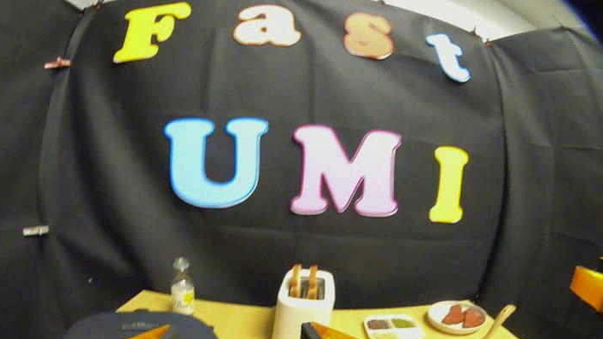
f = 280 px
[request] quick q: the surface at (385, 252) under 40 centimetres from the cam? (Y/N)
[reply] N
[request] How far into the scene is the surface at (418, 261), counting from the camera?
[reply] It's about 87.8 centimetres away.
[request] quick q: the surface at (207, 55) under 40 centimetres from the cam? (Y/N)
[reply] N
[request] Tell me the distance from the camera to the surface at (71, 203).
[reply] About 70.7 centimetres.
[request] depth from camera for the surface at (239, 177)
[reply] 83.6 centimetres from the camera.
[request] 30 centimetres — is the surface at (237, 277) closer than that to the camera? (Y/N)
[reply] N
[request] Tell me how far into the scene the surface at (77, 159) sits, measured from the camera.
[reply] That's 74.7 centimetres.
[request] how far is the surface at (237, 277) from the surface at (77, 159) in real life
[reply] My estimate is 76.6 centimetres.
